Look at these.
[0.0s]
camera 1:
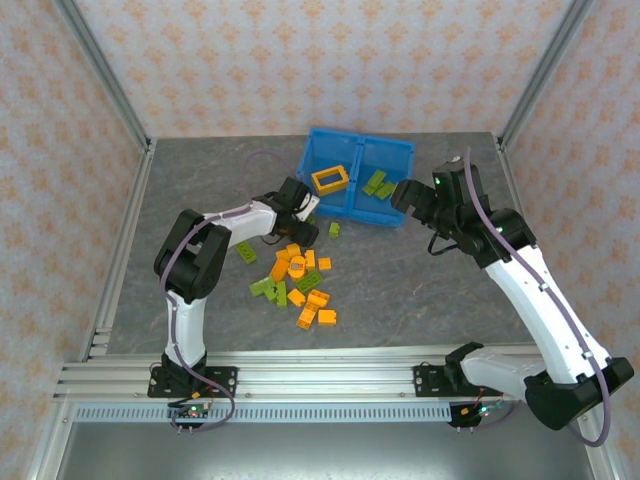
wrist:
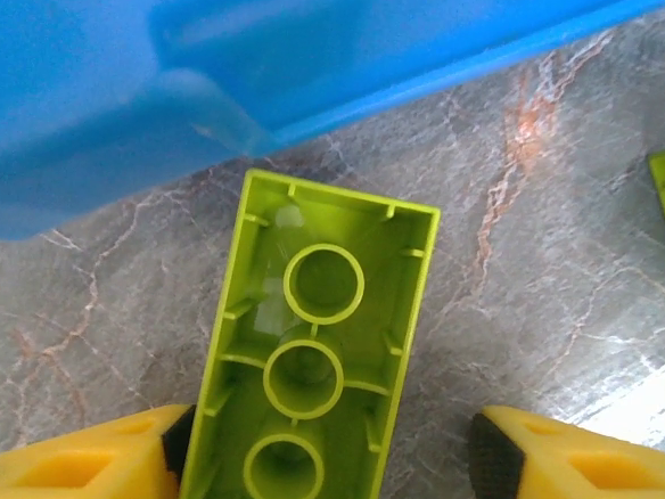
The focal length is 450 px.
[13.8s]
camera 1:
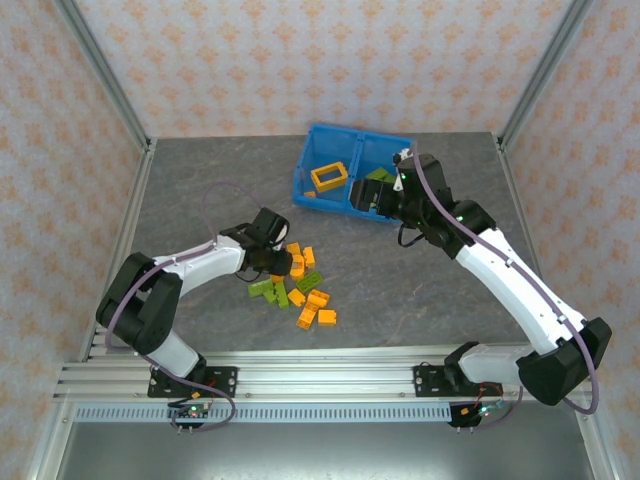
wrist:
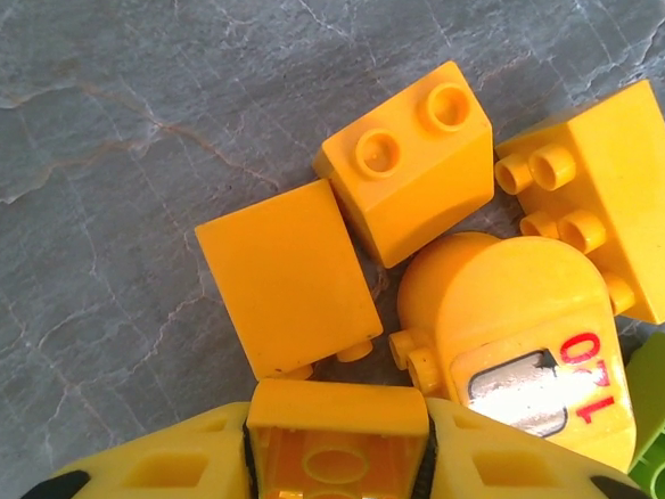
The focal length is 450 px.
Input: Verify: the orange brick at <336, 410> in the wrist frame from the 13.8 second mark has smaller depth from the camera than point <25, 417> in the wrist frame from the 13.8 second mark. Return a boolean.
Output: True
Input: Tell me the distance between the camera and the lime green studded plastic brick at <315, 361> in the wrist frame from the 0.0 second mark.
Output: About 8.6 cm.
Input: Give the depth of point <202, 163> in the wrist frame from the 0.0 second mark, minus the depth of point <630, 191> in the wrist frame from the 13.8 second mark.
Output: -2.6 cm.
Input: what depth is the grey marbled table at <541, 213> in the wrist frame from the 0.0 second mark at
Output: About 9.3 cm.
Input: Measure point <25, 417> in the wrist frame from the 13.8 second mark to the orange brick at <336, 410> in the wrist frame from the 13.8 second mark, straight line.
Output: About 8.6 cm.
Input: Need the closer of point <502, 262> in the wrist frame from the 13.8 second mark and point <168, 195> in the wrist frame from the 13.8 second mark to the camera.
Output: Point <502, 262> in the wrist frame from the 13.8 second mark.
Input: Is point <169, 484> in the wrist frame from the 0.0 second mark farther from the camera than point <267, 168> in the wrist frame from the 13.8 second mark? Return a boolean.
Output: False
